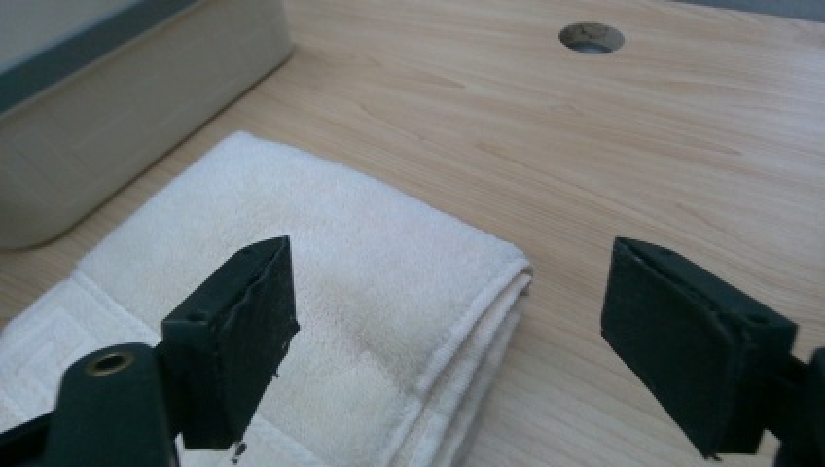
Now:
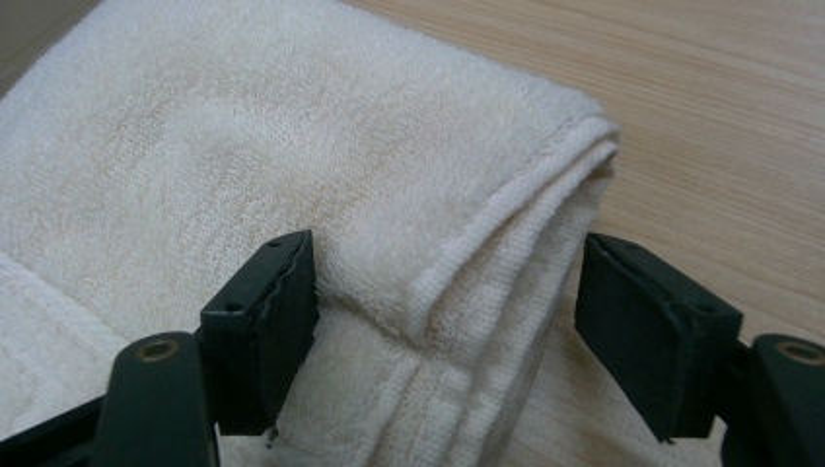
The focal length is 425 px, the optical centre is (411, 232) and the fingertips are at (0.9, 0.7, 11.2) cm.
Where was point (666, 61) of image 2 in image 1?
[576, 203]
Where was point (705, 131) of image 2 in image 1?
[597, 256]
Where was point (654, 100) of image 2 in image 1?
[568, 231]
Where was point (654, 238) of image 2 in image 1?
[563, 328]
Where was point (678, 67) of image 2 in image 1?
[583, 208]
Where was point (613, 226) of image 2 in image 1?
[537, 320]
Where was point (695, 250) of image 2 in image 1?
[587, 337]
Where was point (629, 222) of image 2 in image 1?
[547, 317]
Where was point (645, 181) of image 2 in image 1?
[558, 289]
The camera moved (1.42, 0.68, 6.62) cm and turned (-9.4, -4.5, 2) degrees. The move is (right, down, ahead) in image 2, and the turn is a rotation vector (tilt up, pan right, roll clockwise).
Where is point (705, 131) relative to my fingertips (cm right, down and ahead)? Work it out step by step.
In image 1: (597, 256)
Lens distortion: small
Corrected for the turn = (597, 256) rotated by (9.4, 4.5, -2) degrees = (639, 178)
Disparity in x = 639 - 705 = -66 px
Pixels from centre = 639 - 411 = 228 px
Depth = (focal length * move right - pixels from centre * move ahead) / disparity = (425 * 1.42 - 228 * 6.62) / (-66) = (603.5 - 1509.36) / (-66) = -905.86 / (-66) = 13.7 cm
Right of the camera = (x - centre x) * depth / focal length = (705 - 411) * 13.7 / 425 = 9.5 cm
Down from the camera = (y - centre y) * depth / focal length = (131 - 232) * 13.7 / 425 = -3.3 cm
From the fingertips = (right, down, depth) - fingertips = (9.5, -3.3, 13.7) - (0.9, 0.7, 11.2) = (8.6, -4.0, 2.5) cm
Is that point where the fingertips would close? no
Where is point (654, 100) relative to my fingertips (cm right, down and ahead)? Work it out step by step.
In image 1: (568, 231)
Lens distortion: small
Corrected for the turn = (568, 231) rotated by (9.4, 4.5, -2) degrees = (609, 153)
Disparity in y = 153 - 100 = 53 px
Pixels from centre = 153 - 232 = -79 px
Depth = (focal length * move down - pixels from centre * move ahead) / disparity = (425 * 0.68 - (-79) * 6.62) / 53 = (289 - (-522.98)) / 53 = 811.98 / 53 = 15.3 cm
Right of the camera = (x - centre x) * depth / focal length = (654 - 411) * 15.3 / 425 = 8.7 cm
Down from the camera = (y - centre y) * depth / focal length = (100 - 232) * 15.3 / 425 = -4.8 cm
From the fingertips = (right, down, depth) - fingertips = (8.7, -4.8, 15.3) - (0.9, 0.7, 11.2) = (7.8, -5.5, 4.1) cm
Is that point where the fingertips would close? no
